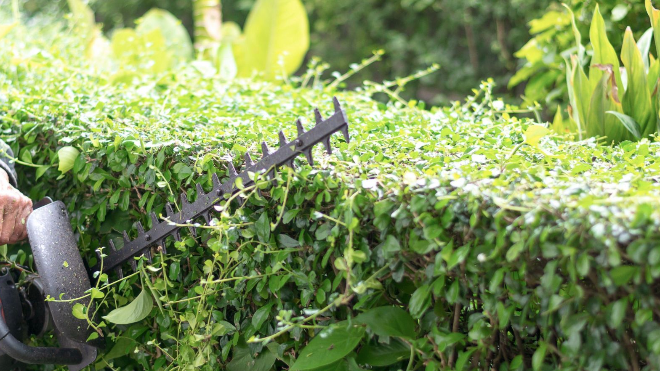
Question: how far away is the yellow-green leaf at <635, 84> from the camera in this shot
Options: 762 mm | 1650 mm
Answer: 1650 mm

